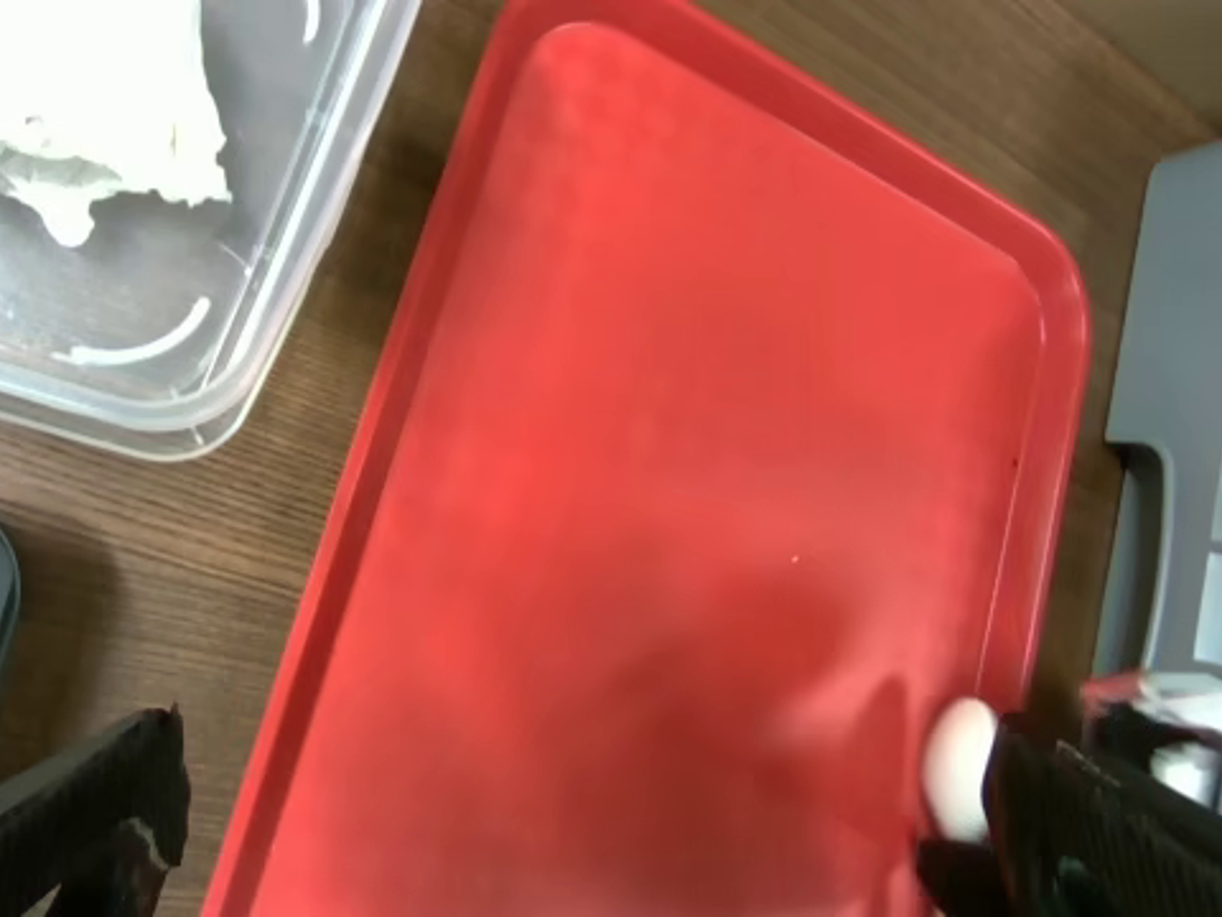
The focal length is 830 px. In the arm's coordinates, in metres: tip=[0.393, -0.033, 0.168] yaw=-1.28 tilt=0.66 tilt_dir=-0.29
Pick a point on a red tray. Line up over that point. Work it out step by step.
Red tray: at (688, 546)
Going straight down, the gripper lands at: (362, 611)
Gap right in the picture: about 0.117 m
Gap up in the picture: about 0.020 m
Picture right, in the arm's axes = (cos(yaw), sin(yaw)) = (cos(-1.28), sin(-1.28)) = (0.287, -0.958)
Picture up, in the arm's axes = (-sin(yaw), cos(yaw)) = (0.958, 0.287)
Move = gap right * picture right + gap up * picture up = 0.117 * (0.287, -0.958) + 0.020 * (0.958, 0.287) = (0.053, -0.106) m
New position = tip + move = (0.393, -0.033) + (0.053, -0.106) = (0.446, -0.139) m
Distance to move = sqrt(0.053^2 + (-0.106)^2) = 0.119 m
Lined up before moving (within 0.02 m)? 0.119 >= 0.02, so no
